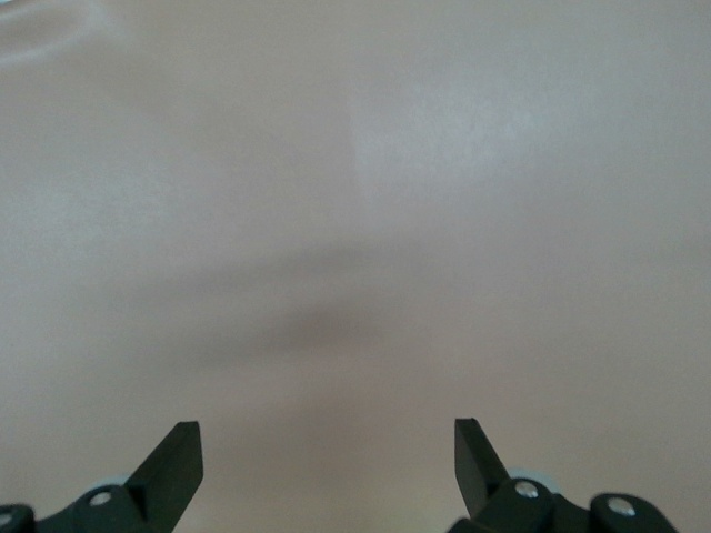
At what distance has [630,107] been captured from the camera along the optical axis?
536 mm

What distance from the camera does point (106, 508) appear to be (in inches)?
3.93

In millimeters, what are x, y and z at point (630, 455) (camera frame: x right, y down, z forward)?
(398, 275, 622)

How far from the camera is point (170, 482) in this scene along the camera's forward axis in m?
0.12

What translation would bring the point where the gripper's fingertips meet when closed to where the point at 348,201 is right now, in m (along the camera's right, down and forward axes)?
(-0.003, -0.151, 0.426)

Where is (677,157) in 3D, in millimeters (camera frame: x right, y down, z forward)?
(406, -142, 542)

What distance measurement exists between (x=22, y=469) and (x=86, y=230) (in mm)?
430

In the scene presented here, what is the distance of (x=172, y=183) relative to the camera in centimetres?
60.5

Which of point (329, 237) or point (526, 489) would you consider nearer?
point (526, 489)

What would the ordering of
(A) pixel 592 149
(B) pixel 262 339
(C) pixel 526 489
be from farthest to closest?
(B) pixel 262 339 → (A) pixel 592 149 → (C) pixel 526 489

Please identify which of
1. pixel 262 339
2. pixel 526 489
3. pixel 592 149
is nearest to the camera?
pixel 526 489

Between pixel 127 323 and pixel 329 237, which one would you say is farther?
pixel 127 323

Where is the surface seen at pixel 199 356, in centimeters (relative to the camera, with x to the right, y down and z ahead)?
(-24.1, 13.5, 64.9)

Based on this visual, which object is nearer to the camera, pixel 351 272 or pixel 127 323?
pixel 351 272

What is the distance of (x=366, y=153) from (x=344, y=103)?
0.07 metres

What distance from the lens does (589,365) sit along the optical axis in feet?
1.98

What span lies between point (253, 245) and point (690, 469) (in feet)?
2.32

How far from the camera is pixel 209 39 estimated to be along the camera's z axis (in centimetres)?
56.6

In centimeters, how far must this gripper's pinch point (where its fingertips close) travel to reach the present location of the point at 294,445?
55.2

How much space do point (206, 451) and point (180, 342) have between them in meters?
0.18

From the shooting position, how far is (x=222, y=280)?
625mm

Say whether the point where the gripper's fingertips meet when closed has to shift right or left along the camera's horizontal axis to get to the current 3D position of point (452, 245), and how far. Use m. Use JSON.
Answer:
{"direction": "right", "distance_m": 0.140}

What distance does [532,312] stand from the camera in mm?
597

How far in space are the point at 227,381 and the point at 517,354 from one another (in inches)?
16.94

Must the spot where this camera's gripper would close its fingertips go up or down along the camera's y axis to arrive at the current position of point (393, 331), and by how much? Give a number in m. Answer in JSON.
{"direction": "down", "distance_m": 0.031}

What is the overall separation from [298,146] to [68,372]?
0.51 m

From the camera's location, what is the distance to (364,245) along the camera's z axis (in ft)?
1.97
